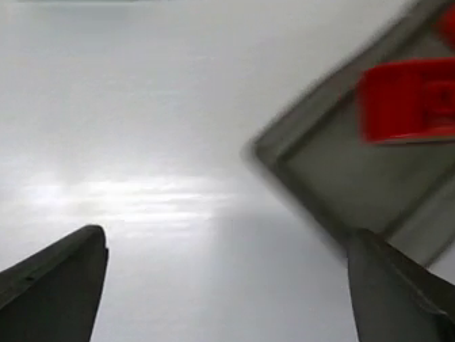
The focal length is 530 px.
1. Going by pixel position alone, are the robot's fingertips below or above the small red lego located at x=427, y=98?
below
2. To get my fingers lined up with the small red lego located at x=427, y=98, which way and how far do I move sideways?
right 3.2 inches
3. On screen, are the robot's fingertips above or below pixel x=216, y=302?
above
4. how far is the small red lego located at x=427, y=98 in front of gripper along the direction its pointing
3.4 inches
